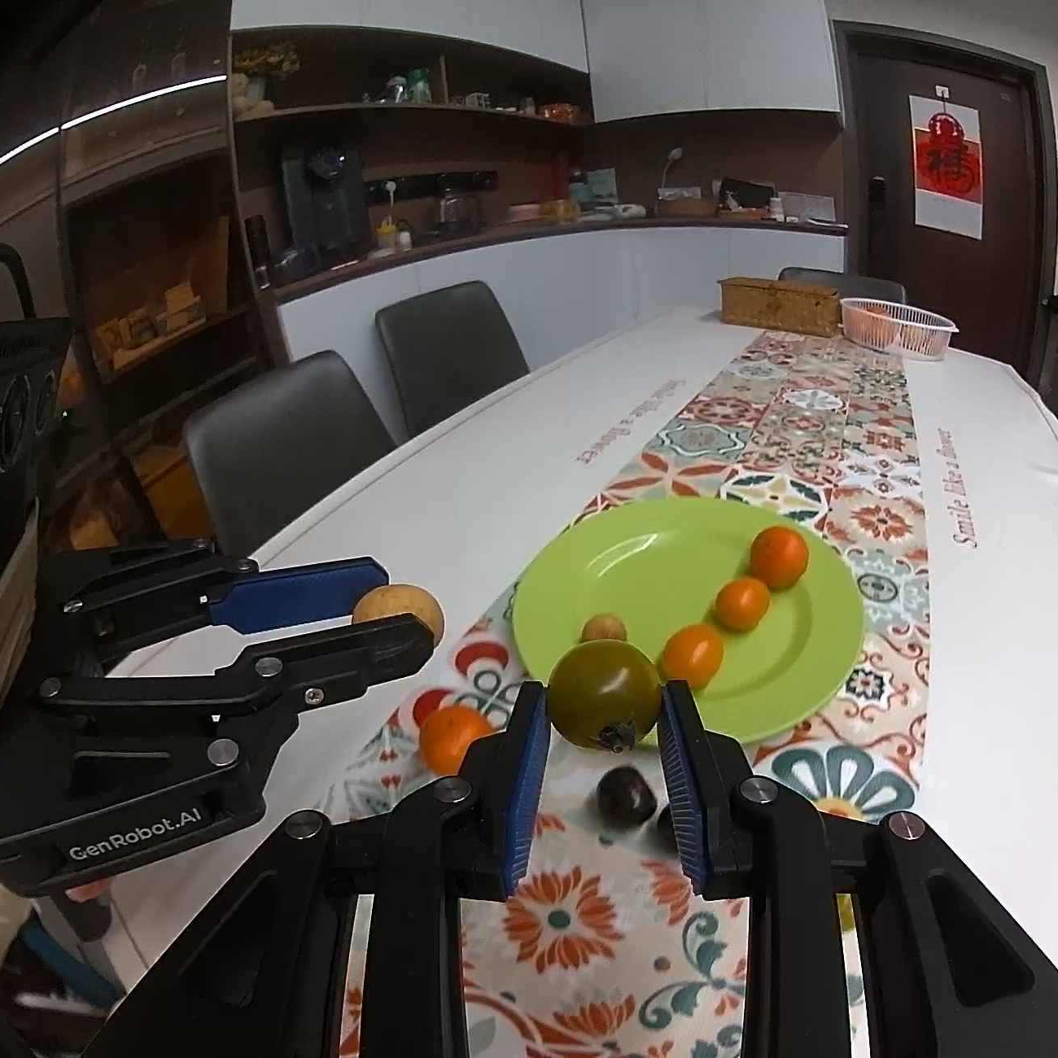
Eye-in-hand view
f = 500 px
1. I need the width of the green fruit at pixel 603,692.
26 mm.
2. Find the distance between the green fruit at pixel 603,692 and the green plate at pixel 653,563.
252 mm.
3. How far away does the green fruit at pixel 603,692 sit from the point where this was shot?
109 mm.
